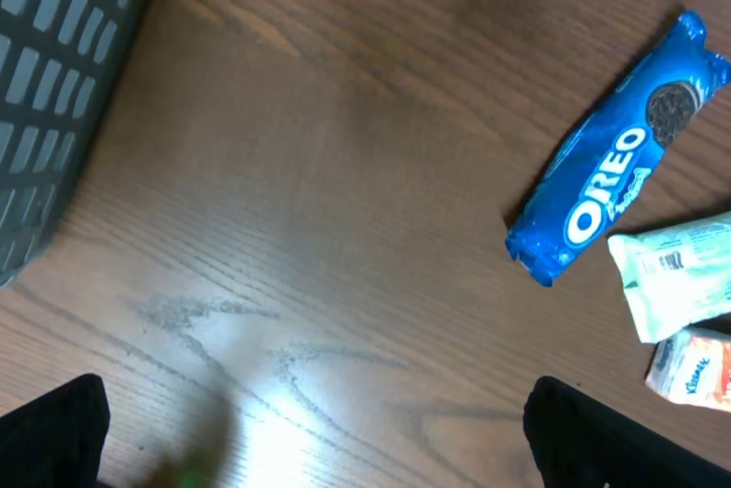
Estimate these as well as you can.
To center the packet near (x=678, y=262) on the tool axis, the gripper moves 0.267m right and 0.078m down.
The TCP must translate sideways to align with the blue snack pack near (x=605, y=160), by 0.196m right.
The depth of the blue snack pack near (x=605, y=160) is 0.291m.
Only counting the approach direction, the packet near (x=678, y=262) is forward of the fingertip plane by 0.209m.
